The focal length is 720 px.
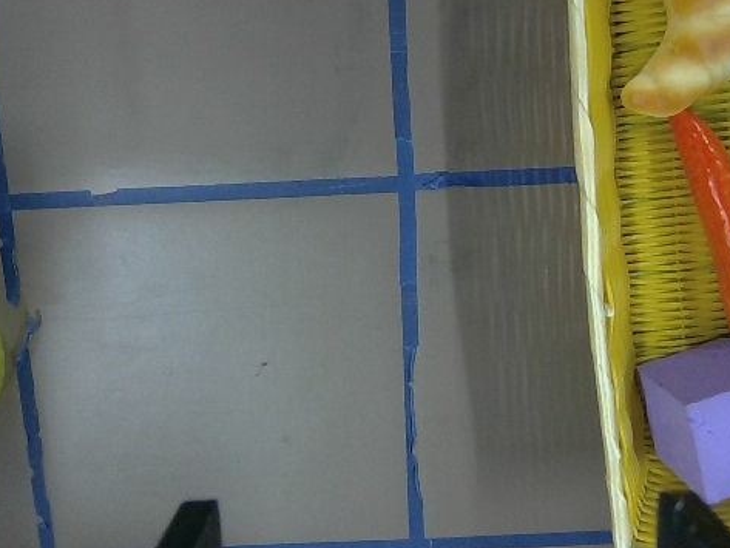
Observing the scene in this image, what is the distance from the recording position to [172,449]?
460 mm

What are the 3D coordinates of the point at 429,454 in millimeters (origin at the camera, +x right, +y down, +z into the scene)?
(41, 114, 455)

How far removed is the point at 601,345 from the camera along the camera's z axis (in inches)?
14.44

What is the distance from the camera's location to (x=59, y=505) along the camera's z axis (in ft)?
1.54

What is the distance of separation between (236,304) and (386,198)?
0.368 ft

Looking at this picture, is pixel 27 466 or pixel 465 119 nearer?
pixel 465 119

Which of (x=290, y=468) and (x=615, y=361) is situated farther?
(x=290, y=468)

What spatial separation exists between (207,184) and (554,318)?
0.736 ft

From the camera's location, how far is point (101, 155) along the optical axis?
42.5 centimetres

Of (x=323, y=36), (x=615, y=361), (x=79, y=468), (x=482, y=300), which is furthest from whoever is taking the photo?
(x=79, y=468)

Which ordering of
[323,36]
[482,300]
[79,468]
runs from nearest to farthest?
[323,36]
[482,300]
[79,468]

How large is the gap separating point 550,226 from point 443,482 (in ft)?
0.57

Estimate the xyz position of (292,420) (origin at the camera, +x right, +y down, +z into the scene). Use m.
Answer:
(-0.045, 0.092, 0.453)

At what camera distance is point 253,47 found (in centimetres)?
41.0

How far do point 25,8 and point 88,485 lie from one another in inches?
11.57

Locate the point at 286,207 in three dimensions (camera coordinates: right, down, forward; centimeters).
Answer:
(-4.7, -4.0, 42.7)

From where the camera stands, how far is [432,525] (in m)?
0.47

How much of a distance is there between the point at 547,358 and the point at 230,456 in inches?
8.19

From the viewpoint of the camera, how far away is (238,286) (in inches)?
17.23

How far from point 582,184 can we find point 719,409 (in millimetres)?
139

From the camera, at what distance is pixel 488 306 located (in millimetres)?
435

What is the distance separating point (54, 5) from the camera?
409 millimetres

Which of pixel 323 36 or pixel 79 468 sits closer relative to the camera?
pixel 323 36
